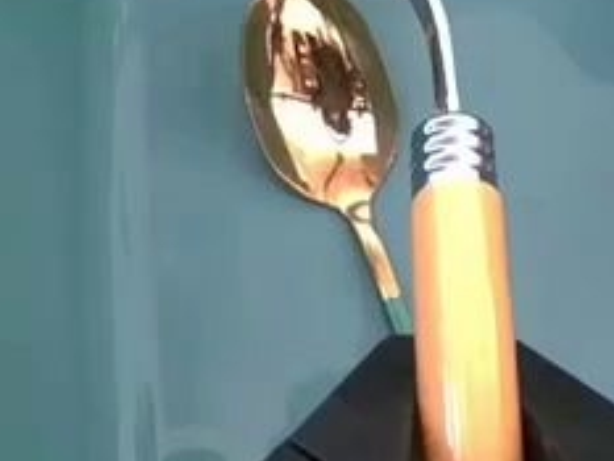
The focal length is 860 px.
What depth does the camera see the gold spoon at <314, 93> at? ~195 mm
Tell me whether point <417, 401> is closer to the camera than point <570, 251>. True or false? true
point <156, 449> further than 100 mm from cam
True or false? true
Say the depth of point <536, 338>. ~194 mm
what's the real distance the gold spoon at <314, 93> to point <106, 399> ~81 mm
